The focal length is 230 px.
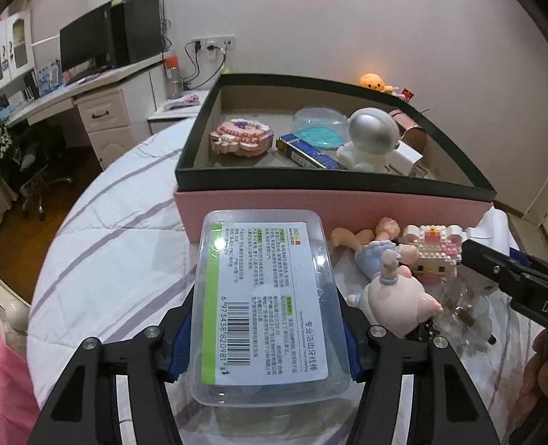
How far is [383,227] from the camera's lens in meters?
0.14

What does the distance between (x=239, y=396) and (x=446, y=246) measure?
5.34 inches

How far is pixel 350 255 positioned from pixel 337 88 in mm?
258

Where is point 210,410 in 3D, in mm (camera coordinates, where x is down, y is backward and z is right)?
(93, -80, -30)

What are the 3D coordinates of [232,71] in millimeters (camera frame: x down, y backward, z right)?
(-856, -1064, -223)

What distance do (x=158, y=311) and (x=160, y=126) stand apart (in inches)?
43.10

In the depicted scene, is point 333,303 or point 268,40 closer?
point 333,303

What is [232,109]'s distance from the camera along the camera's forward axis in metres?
0.28

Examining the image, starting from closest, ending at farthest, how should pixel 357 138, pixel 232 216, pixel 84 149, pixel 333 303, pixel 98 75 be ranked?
pixel 333 303 < pixel 232 216 < pixel 357 138 < pixel 98 75 < pixel 84 149

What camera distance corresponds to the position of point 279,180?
0.385 ft

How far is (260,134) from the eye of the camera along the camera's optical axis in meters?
0.19

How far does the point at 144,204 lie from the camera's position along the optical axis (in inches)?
6.47

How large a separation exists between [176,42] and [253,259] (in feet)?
4.68

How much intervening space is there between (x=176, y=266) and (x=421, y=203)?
17.2 centimetres

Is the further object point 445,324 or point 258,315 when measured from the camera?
point 445,324

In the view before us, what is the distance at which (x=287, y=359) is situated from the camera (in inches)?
2.69

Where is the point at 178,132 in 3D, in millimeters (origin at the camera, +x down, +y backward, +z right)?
(-114, -249, -118)

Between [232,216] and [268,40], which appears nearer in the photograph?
[232,216]

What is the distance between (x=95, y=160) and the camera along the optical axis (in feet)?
4.42

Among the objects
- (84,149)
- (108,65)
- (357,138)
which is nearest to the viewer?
(357,138)

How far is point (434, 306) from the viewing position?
0.295 feet

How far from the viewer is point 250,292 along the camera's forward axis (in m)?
0.08
